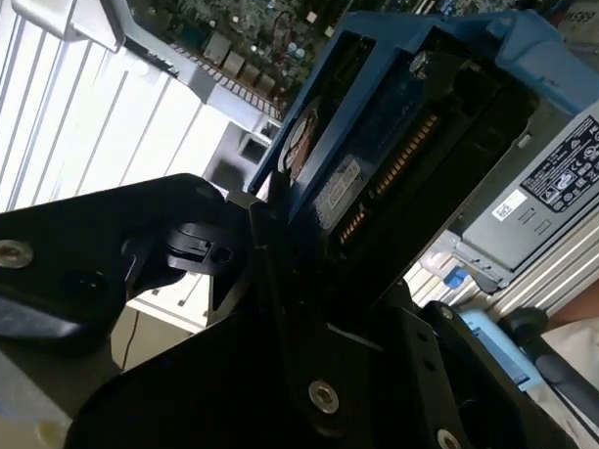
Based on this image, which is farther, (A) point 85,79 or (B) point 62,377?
(A) point 85,79

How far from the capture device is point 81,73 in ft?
1.301

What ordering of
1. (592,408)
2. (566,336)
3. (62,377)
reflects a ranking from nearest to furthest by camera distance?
(62,377) < (592,408) < (566,336)

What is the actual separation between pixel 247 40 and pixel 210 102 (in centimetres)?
15.0

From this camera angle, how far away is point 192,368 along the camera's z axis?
6.8cm

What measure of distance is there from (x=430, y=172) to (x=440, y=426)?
5.2cm

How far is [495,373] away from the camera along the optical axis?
0.325 feet

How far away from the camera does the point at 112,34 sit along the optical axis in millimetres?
236

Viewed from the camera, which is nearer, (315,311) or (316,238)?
(315,311)

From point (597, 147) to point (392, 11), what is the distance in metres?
0.206

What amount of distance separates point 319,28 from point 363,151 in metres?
0.298

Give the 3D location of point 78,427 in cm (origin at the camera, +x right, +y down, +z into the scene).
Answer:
(-3.0, 2.8, 5.2)

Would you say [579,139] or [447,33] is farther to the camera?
[579,139]

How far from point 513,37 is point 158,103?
0.401m

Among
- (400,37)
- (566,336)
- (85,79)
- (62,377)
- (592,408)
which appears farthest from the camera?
(566,336)

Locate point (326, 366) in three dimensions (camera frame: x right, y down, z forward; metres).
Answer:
(0.005, 0.026, 0.072)

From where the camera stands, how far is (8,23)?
373mm

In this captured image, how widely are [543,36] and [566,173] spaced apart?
0.267 metres

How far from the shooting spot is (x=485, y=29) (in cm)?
8.3

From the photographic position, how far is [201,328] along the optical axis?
574 millimetres

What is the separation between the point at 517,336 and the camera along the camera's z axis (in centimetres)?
58.6

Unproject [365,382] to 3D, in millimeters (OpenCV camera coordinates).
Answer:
(14, 33, 81)

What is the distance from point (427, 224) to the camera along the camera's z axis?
0.093 metres
